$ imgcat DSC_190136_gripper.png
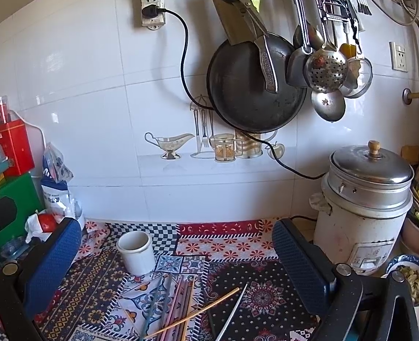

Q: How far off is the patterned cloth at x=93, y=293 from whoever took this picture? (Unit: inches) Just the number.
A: 17.9
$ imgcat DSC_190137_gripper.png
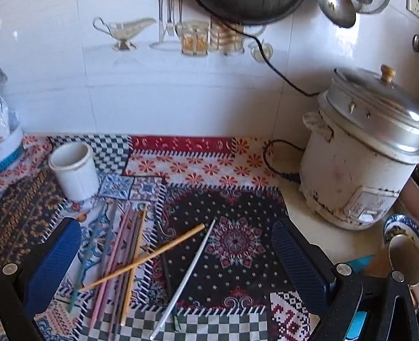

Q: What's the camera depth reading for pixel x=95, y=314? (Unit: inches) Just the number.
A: 9.6
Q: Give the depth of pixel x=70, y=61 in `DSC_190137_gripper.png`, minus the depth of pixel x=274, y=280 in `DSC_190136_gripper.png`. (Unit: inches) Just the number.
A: -4.2
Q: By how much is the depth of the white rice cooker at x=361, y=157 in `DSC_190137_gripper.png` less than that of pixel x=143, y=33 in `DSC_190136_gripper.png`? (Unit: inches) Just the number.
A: 7.0
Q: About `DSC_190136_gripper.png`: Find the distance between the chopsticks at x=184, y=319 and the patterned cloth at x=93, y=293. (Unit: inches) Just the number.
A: 9.5
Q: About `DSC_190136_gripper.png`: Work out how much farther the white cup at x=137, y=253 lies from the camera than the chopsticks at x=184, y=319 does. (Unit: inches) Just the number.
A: 3.7
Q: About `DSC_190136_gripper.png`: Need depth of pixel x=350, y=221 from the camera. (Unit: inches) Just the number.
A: 15.7
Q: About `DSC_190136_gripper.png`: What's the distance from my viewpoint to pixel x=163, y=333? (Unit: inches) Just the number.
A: 14.4
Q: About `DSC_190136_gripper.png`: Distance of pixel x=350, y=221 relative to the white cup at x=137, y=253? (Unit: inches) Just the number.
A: 19.0
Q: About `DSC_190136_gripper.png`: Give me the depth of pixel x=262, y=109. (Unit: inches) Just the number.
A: 19.0
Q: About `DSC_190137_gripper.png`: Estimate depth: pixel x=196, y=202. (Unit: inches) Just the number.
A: 17.2
